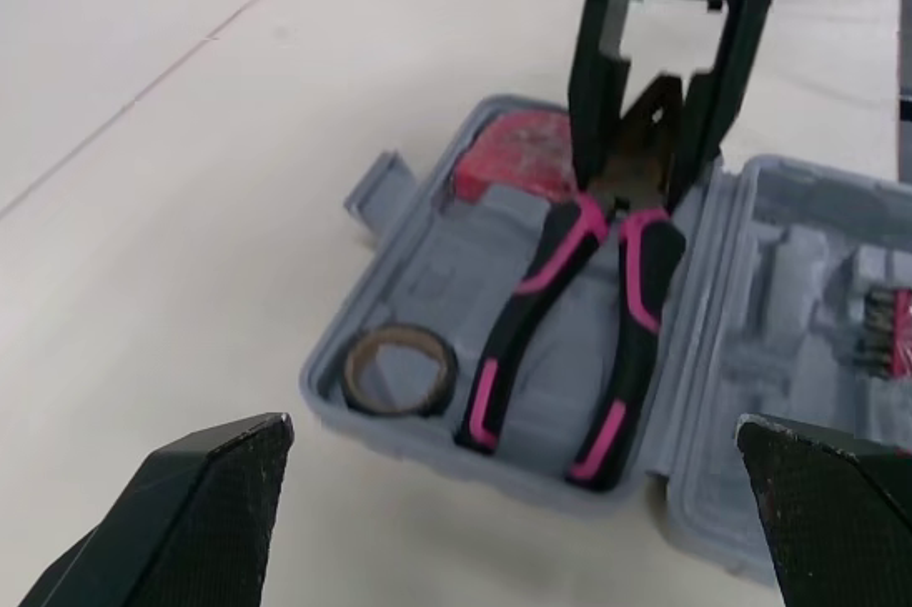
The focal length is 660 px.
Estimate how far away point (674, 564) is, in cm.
20.6
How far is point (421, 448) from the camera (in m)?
0.216
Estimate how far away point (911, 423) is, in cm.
22.0
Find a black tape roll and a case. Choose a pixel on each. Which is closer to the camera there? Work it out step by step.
Black tape roll: pixel (411, 336), depth: about 24.4 cm
Case: pixel (793, 240), depth: about 27.2 cm
Compare the depths: 24.4 < 27.2
Closer to the camera: black tape roll
